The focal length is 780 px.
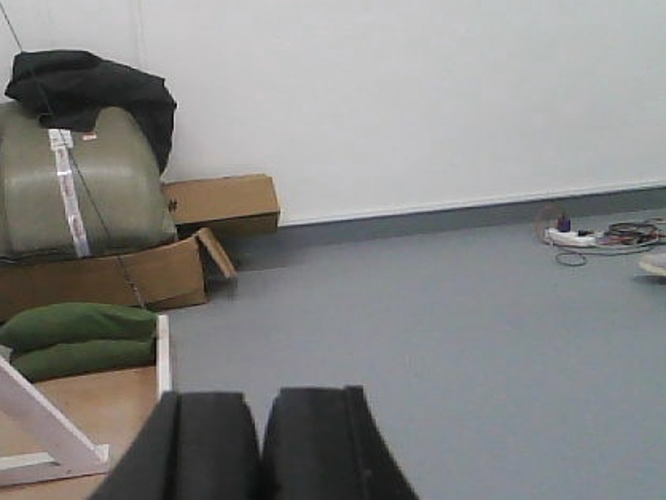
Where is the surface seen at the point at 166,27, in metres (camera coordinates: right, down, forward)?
(-0.639, -0.856, 2.981)

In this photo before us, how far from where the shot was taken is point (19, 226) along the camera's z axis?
2491 mm

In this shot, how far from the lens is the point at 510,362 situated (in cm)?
225.5

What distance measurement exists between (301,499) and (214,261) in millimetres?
2839

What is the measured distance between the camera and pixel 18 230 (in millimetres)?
2488

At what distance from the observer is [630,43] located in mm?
3414

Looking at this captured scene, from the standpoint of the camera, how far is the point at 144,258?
103.42 inches

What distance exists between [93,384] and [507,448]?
43.84 inches

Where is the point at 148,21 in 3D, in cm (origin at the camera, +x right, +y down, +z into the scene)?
(-70.2, -87.6, 296.0)

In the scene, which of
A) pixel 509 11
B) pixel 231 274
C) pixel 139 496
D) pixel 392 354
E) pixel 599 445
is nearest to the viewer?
pixel 139 496

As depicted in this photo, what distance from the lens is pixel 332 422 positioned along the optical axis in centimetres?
10.6

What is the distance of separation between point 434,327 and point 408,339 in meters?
0.127

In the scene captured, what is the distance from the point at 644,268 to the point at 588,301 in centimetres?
36.4

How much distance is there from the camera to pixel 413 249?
328.4 centimetres

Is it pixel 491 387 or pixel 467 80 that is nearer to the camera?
pixel 491 387

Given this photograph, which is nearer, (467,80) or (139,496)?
(139,496)

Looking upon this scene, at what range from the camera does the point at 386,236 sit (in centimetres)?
343.6

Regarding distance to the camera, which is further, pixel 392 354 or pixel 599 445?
pixel 392 354

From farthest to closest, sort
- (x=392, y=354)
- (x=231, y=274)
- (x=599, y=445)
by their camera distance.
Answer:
1. (x=231, y=274)
2. (x=392, y=354)
3. (x=599, y=445)

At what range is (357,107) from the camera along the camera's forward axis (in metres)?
3.242

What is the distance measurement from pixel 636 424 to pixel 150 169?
170.4cm

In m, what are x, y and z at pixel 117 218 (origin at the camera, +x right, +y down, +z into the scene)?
(-0.720, -0.104, 2.576)

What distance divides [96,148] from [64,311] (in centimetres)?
67.0
